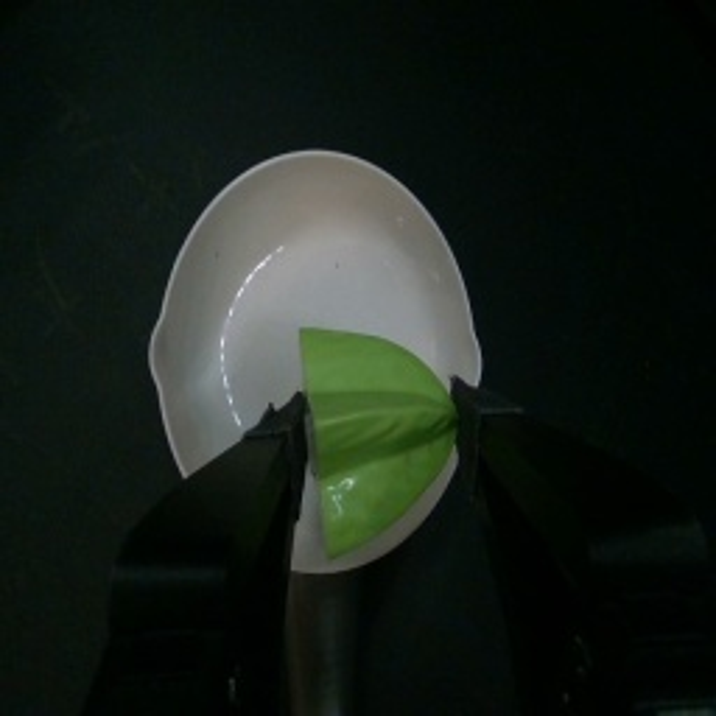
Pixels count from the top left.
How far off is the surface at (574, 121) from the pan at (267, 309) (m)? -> 0.166 metres.
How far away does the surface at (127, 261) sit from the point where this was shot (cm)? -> 17.8 centimetres.
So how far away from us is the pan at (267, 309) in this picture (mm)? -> 181 millimetres.
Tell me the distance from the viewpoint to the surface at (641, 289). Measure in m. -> 0.212 metres.
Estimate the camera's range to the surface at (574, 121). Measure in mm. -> 216 millimetres.
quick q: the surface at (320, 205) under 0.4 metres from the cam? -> Yep.
